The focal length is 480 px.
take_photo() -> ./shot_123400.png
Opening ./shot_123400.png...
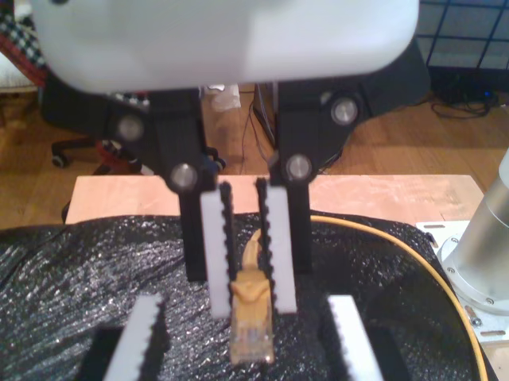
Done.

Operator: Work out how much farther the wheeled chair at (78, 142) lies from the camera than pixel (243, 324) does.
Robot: roughly 174.4 centimeters
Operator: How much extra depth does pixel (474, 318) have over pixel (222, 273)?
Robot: roughly 42.0 centimeters
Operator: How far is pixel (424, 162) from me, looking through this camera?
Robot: roughly 214.2 centimeters
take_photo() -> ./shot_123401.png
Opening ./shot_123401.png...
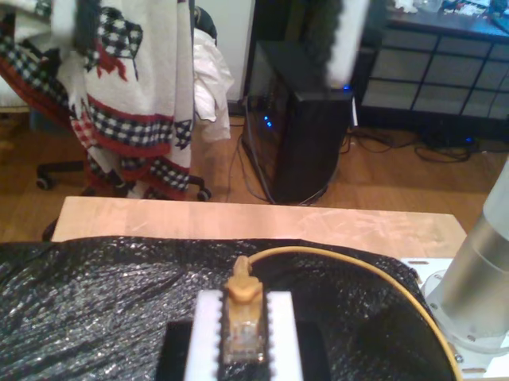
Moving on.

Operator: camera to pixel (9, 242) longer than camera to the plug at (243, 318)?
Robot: yes
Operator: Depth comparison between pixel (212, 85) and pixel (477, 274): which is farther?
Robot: pixel (212, 85)
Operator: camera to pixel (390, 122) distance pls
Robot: roughly 261.3 centimeters
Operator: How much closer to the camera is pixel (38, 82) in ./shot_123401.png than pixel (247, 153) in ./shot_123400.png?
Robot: 98.7 centimeters
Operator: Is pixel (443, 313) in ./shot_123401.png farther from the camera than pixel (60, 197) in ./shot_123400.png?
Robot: no
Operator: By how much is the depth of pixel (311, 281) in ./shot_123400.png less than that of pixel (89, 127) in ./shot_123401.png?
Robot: 63.3 centimeters
